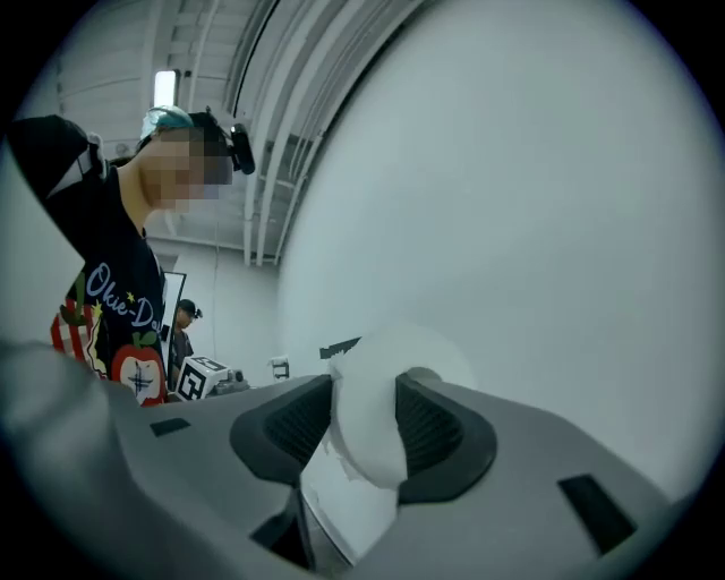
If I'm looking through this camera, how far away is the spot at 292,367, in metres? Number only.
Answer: 0.990
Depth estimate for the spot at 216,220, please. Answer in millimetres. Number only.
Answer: 1637
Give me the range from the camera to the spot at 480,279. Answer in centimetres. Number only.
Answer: 17.5
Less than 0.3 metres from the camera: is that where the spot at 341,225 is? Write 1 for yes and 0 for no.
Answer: 0
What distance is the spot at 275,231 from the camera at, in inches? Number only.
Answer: 74.4
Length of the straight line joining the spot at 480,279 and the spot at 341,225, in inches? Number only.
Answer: 18.4
